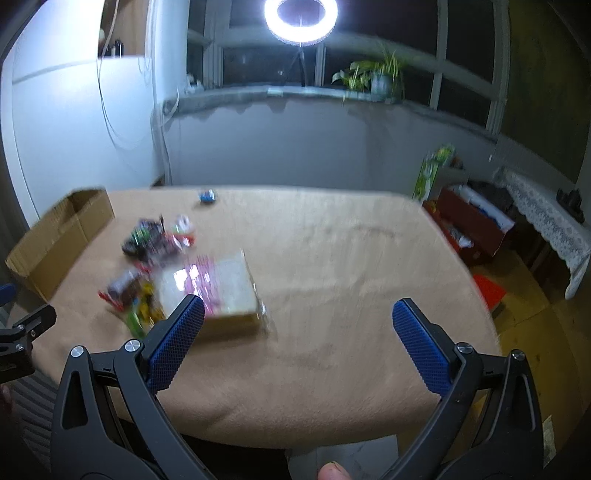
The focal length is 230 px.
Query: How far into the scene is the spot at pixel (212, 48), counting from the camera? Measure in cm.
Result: 106.5 cm.
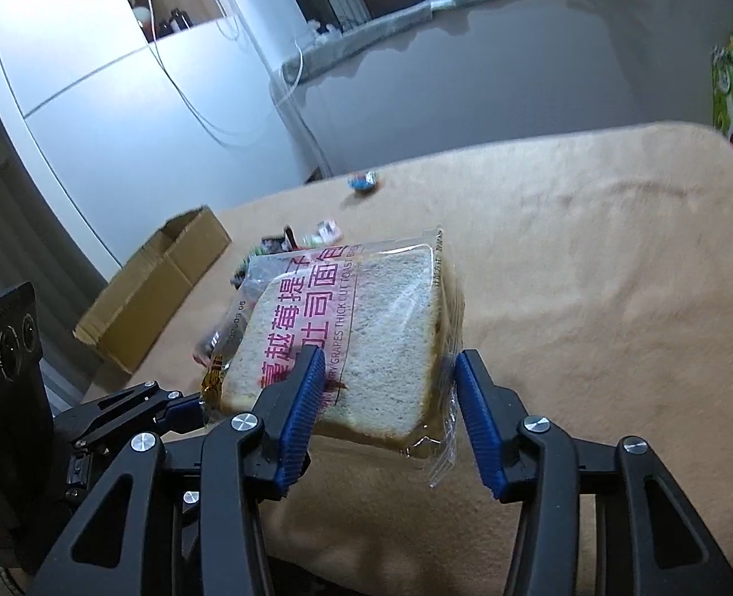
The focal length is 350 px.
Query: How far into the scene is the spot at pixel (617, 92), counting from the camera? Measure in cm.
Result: 52.5 cm.
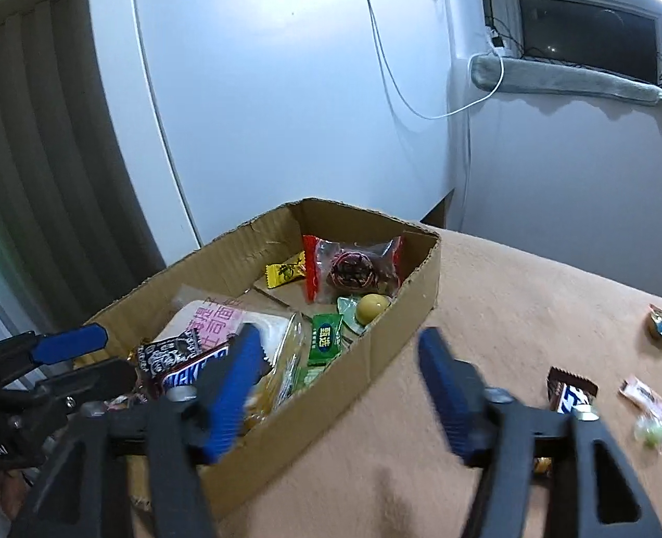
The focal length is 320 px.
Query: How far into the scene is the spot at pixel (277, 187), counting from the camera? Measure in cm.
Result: 33.7 cm.
